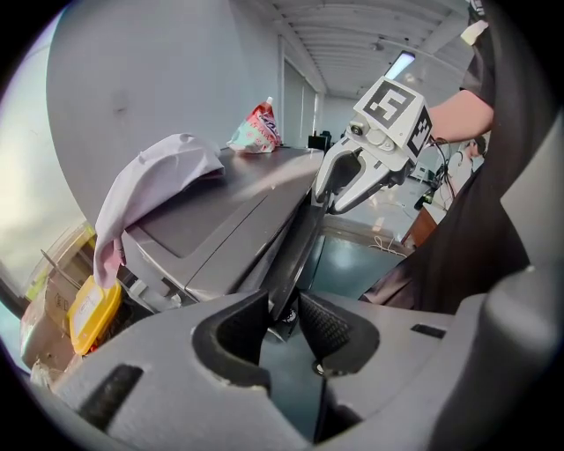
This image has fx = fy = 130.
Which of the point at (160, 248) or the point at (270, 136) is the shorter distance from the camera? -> Pretty sure it's the point at (160, 248).
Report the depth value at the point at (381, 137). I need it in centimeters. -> 12.9 centimetres, roughly.
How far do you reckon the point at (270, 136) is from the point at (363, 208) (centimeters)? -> Close to 227.1 centimetres.
